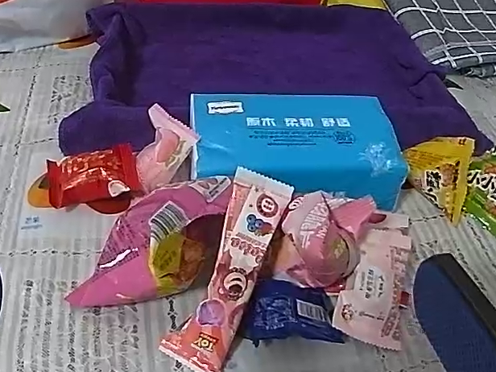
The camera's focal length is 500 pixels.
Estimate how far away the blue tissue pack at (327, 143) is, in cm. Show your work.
Real size ≈ 15.7 cm
Edge pixels: (192, 120), (403, 157)
Size in pixels = √((403 - 192)² + (157 - 120)²) = 214 px
Distance from the camera = focal length · real size / size in pixels = 500 · 15.7 / 214 = 36.7 cm
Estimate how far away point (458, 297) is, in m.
0.086
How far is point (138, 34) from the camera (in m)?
0.553
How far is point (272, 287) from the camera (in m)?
0.294
